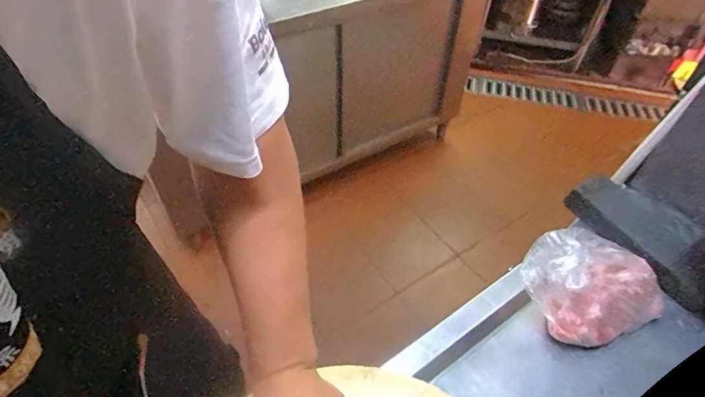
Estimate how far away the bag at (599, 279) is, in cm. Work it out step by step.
Endpoints: (554, 229), (613, 341)
Physical size ≈ 16.3 cm
Apparent size = √((613 − 554)² + (341 − 229)²) = 127 px
Focal length ≈ 410 px
Depth = focal length × physical size / apparent size = 410 × 16.3 / 127 = 52.6 cm
